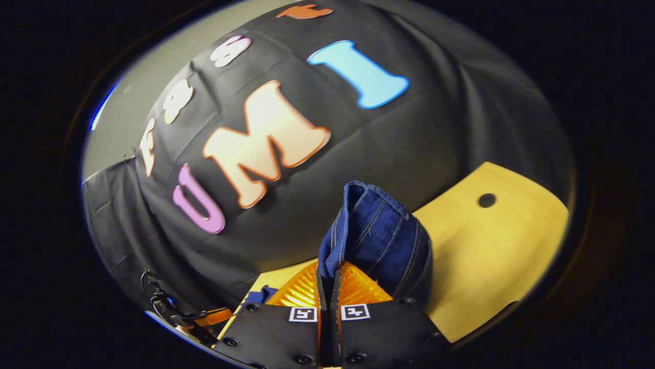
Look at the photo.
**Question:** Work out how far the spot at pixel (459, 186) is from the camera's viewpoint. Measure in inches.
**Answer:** 15.6

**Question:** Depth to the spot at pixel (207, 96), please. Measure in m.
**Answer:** 0.342

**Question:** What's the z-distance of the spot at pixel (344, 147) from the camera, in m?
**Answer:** 0.393

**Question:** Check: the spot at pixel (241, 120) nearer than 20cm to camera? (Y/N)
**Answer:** N

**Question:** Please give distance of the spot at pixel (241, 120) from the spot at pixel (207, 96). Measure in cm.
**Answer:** 20.4

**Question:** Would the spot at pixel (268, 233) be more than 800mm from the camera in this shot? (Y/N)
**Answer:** N

